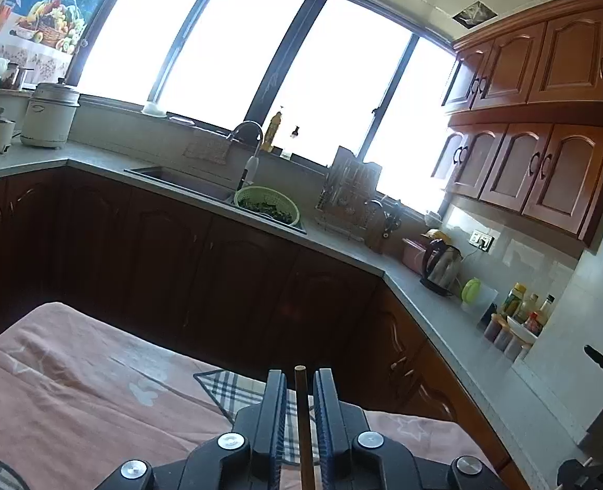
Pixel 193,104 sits 1630 mm from the camera.
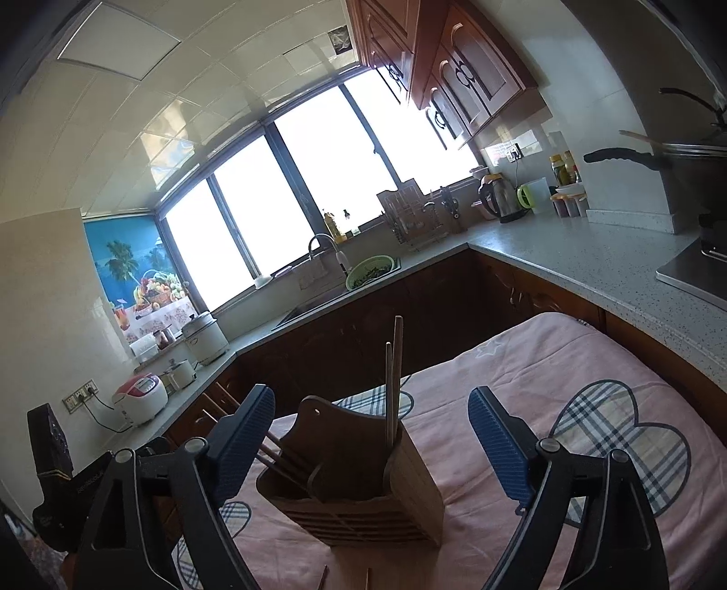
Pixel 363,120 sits 1596 mm from the camera.
